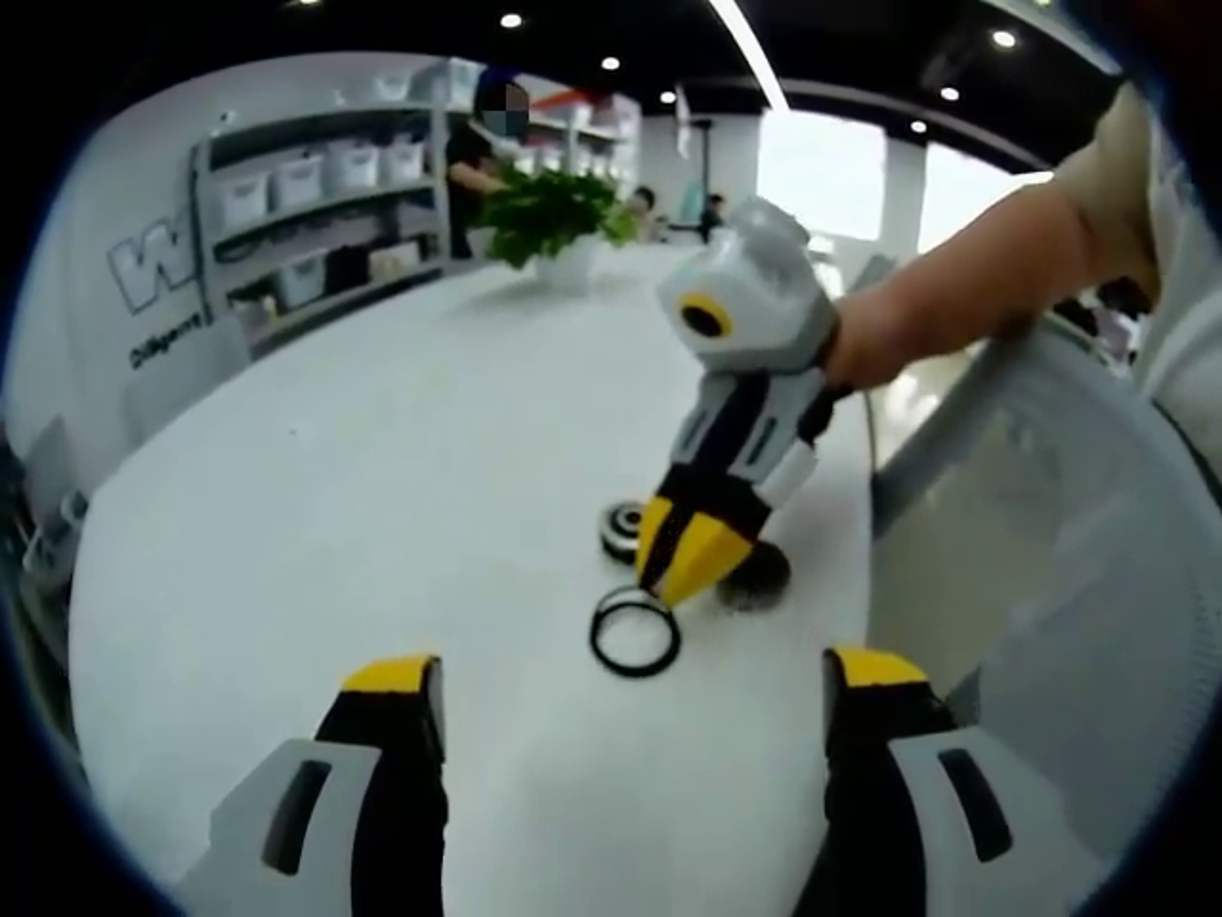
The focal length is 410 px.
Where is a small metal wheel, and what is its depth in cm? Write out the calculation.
Position in the image: (621, 520)
Edges: (615, 561), (623, 502)
Span in the image = sqrt((623 - 615)**2 + (561 - 502)**2) = 60 px
True span ~ 3.7 cm
Depth = focal length * true span / span in the image = 410 * 3.7 / 60 = 25.3 cm
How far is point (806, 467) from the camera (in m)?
0.176
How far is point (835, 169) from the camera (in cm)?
334.3
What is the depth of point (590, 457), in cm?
32.7
